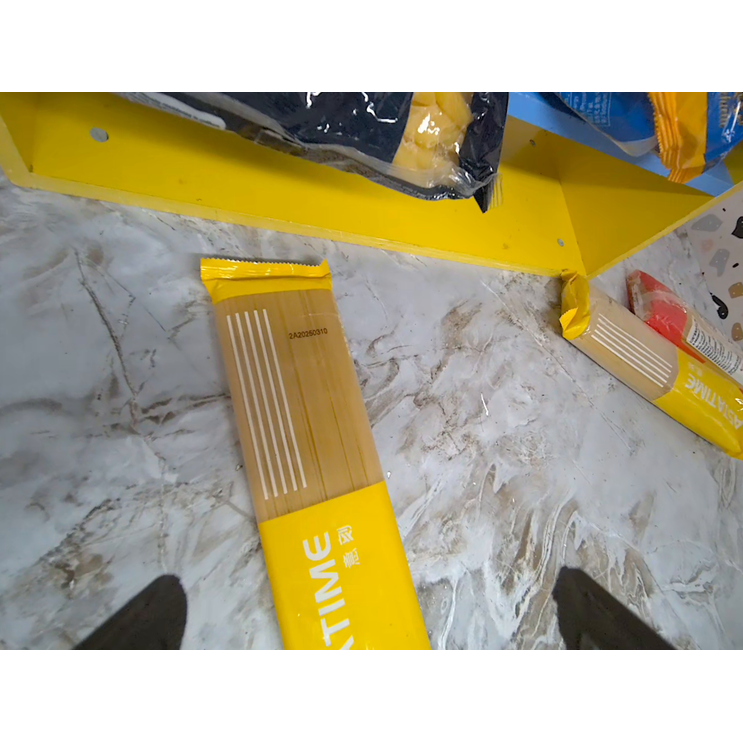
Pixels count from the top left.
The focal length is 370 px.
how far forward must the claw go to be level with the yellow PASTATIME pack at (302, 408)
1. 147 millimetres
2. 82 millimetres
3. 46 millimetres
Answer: 1
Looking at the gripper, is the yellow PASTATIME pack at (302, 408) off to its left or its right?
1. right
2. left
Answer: 2
